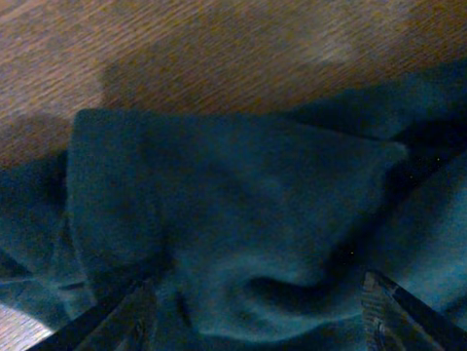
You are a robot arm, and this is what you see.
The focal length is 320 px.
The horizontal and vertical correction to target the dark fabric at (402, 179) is 54 mm right and 18 mm up.
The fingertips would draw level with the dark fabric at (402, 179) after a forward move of 36 mm.
